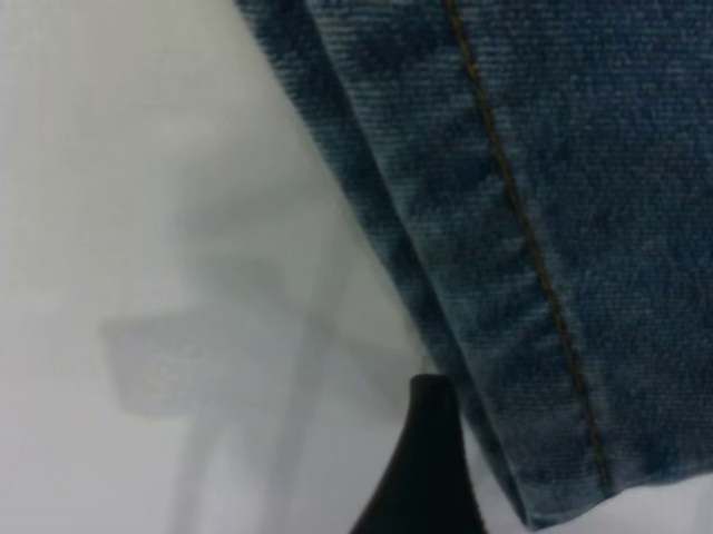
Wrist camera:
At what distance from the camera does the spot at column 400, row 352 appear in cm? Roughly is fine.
13 centimetres
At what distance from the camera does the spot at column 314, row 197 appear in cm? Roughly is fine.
11 centimetres
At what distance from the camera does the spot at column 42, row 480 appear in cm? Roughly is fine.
14 centimetres
